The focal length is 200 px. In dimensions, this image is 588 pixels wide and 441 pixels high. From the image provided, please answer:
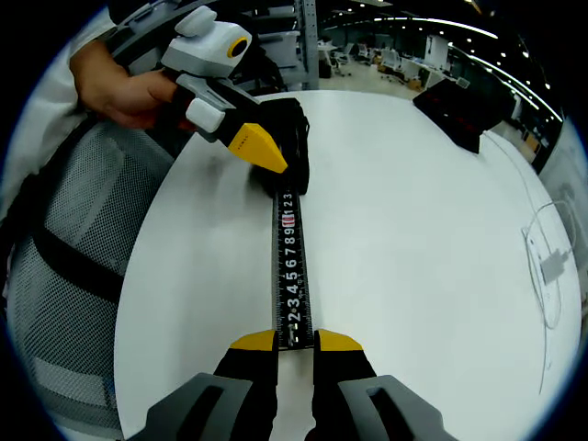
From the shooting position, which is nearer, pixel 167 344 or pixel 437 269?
pixel 167 344

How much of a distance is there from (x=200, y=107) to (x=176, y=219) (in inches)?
4.88

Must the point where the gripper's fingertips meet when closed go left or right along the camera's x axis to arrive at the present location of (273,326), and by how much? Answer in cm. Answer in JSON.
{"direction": "left", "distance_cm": 2.0}

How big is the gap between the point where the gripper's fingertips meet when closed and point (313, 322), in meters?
0.011

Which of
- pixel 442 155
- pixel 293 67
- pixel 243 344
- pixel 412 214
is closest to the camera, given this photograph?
pixel 243 344

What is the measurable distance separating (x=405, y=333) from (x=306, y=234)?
119 mm

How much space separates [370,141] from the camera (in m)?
0.240

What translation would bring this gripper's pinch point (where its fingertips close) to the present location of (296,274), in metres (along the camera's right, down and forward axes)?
(-0.004, -0.035, 0.002)

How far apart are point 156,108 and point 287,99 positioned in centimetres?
14.8

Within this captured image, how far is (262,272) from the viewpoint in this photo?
0.154 metres

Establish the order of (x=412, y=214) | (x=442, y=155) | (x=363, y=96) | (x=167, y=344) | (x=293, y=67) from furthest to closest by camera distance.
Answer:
(x=293, y=67)
(x=363, y=96)
(x=442, y=155)
(x=412, y=214)
(x=167, y=344)

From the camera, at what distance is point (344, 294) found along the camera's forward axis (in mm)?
141

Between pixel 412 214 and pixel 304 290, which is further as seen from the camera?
pixel 412 214

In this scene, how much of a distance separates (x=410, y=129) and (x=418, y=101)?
208 mm

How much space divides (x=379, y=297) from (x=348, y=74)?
3.855 m

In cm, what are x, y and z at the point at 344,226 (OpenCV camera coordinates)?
(4.3, -0.7, 17.2)

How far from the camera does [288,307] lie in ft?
0.381

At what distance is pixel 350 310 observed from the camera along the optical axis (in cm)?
13.5

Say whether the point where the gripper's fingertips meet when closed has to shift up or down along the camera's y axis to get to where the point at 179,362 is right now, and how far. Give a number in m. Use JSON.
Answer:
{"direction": "down", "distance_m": 0.045}

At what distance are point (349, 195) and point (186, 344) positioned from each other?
0.206 metres

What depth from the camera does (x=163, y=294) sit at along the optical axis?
0.475 ft

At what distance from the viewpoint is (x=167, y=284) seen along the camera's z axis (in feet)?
0.491

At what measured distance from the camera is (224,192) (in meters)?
0.201

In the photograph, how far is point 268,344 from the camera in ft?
0.281

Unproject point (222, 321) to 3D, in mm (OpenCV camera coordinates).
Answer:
(-58, 68, 134)

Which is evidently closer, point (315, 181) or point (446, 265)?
point (446, 265)

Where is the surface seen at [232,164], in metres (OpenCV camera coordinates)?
(-0.081, -0.087, 0.226)
